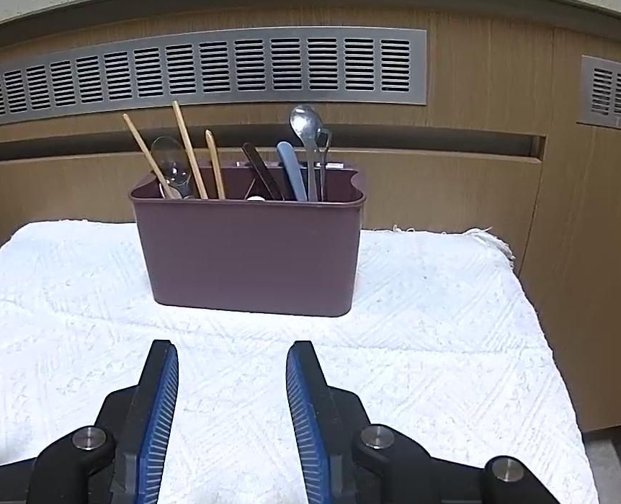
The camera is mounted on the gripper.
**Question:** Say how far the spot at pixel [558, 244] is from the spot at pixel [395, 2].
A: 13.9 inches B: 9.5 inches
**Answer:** A

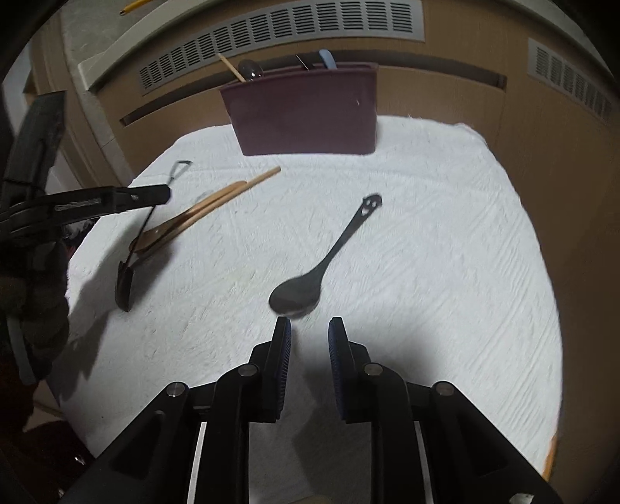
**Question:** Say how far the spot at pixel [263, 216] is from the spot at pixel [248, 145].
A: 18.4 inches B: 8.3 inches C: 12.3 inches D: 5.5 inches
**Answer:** D

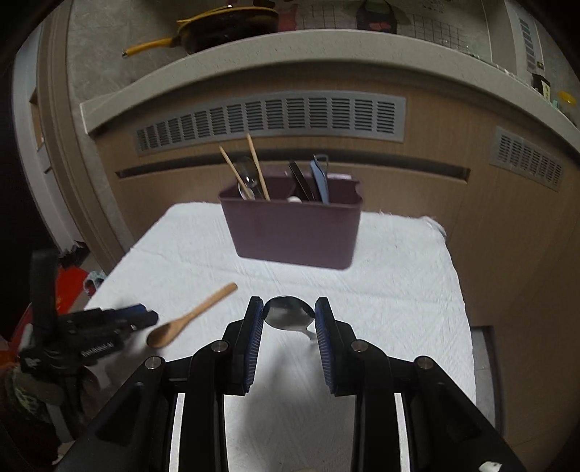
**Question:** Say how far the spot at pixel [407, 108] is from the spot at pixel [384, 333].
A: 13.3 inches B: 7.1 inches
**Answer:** A

